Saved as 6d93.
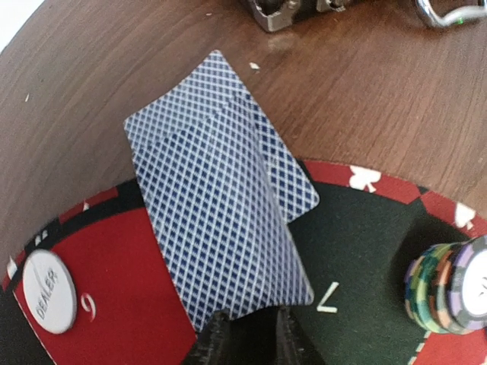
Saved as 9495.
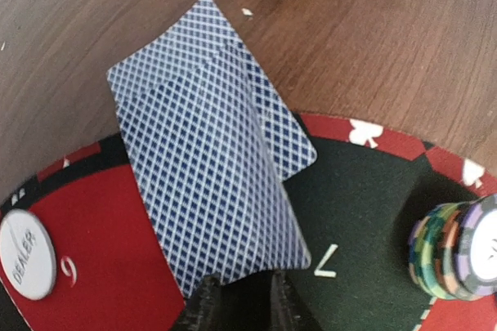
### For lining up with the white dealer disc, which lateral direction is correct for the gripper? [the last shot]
left

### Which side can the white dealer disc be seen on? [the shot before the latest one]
left

